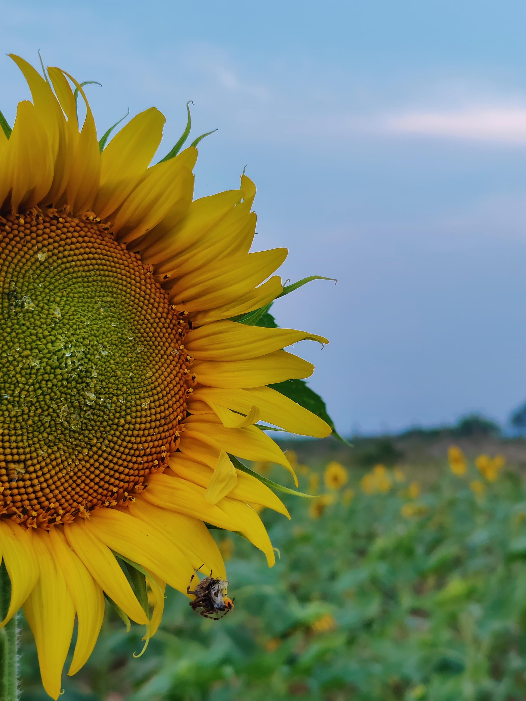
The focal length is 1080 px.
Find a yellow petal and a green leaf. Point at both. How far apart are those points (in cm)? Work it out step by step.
Yellow petal: pixel (80, 599), depth ~ 41.8 cm
Green leaf: pixel (266, 481), depth ~ 45.4 cm
Difference in the image plane ~ 8.3 cm
Depth difference = 45.4 - 41.8 = 3.6 cm
Total distance = sqrt(difference in the image plane**2 + depth difference**2) = sqrt(8.3**2 + 3.6**2) = 9.0 cm
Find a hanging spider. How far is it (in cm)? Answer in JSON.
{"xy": [210, 596], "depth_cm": 42.8}
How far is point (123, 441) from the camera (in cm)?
45.6
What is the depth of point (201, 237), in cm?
45.5
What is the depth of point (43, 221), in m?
0.449
